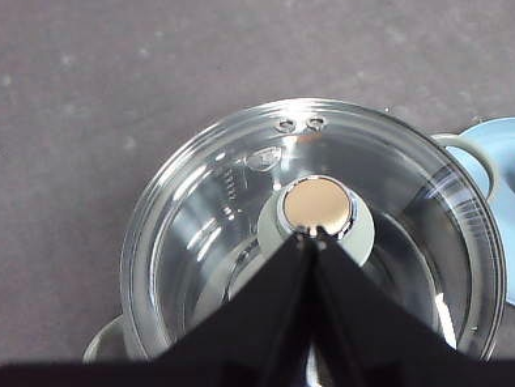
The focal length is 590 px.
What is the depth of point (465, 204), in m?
0.407
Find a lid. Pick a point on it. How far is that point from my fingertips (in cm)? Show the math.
Where the fingertips would meet: pixel (310, 246), depth: about 13.3 cm
Lid: pixel (212, 235), depth: about 43.5 cm
Ahead = object depth - fingertip depth = 43.5 - 13.3 = 30.2 cm
Right of the fingertips: about -7.2 cm
Down from the fingertips: about 5.4 cm
Distance = sqrt(ahead^2 + right^2 + down^2) = sqrt(30.2^2 + (-7.2)^2 + 5.4^2) = 31.5 cm
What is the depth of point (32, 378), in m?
0.055
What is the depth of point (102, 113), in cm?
61.6
